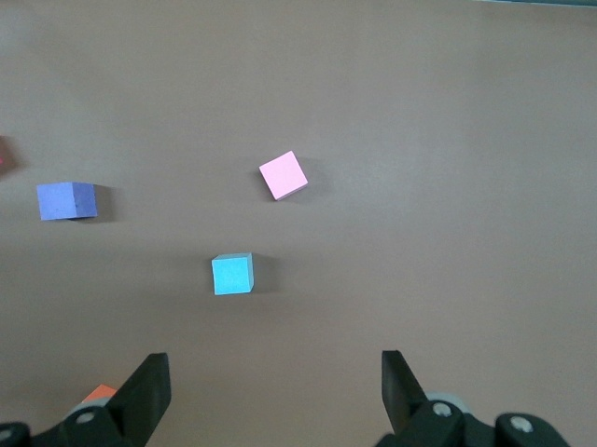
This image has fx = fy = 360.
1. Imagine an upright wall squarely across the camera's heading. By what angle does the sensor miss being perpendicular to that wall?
Approximately 4°.
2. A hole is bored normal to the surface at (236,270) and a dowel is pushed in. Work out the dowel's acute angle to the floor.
Approximately 89°.
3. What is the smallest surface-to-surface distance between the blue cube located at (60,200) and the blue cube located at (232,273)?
Approximately 0.23 m.
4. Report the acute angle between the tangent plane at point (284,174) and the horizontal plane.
Approximately 1°.
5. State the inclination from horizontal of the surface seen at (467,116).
Approximately 0°.
